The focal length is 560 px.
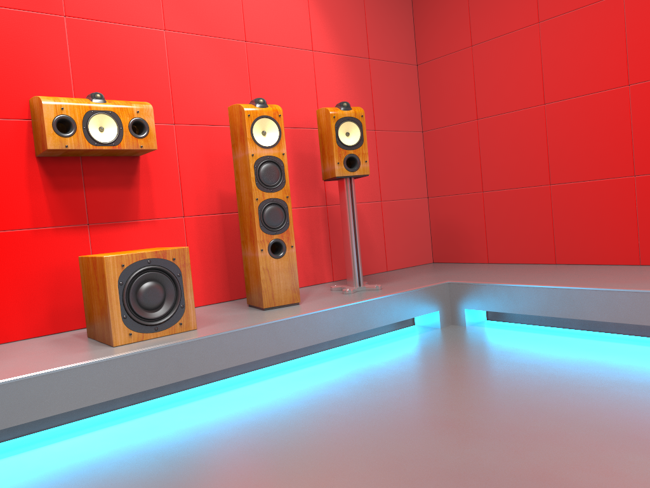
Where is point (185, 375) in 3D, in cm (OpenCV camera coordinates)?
(-55, 51, 221)

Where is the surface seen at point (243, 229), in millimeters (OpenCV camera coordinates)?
(-420, -77, 2899)

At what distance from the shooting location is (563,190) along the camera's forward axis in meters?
3.46

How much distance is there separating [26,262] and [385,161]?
2404mm

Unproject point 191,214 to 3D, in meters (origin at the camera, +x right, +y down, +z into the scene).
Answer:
(-0.73, -0.16, 3.08)

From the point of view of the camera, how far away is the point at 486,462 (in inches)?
58.8

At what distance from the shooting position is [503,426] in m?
1.73

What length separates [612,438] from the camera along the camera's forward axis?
1.57 metres

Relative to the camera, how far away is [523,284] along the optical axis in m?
2.84

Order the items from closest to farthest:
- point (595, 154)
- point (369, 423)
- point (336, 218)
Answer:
point (369, 423) < point (595, 154) < point (336, 218)

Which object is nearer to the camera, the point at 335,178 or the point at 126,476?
the point at 126,476

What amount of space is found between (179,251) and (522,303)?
67.1 inches

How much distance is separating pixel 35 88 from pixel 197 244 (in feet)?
3.55

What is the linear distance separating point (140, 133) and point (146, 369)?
1197 millimetres

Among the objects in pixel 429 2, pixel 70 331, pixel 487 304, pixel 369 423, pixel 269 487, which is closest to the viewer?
pixel 269 487

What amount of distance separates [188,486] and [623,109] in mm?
2953

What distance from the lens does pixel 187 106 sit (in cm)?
308

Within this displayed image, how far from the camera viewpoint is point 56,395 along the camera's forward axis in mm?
1915

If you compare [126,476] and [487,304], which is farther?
[487,304]

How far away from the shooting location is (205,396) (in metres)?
2.30

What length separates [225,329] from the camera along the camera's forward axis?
238cm

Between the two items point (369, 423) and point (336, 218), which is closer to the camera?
point (369, 423)

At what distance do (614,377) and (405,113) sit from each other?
8.49 feet
